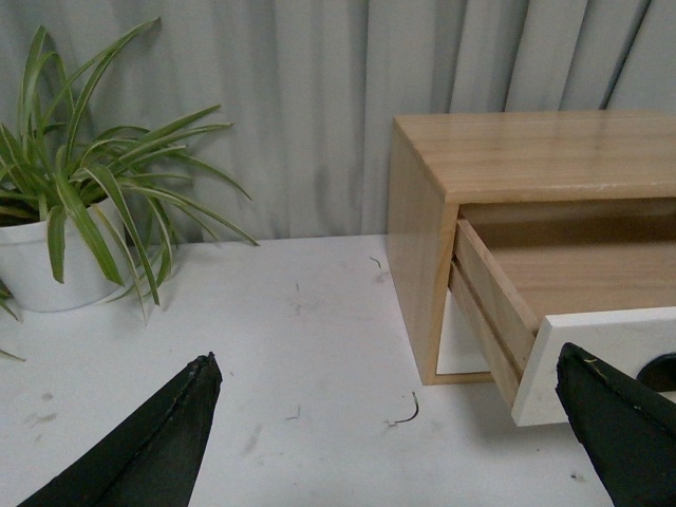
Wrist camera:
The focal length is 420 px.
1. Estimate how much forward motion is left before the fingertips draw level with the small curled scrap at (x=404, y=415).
189 mm
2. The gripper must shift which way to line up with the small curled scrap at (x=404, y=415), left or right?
right
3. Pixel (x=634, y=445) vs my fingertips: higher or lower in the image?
lower
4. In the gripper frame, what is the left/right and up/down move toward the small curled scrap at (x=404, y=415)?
right: 53 mm, down: 253 mm
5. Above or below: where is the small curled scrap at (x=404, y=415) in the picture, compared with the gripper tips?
below
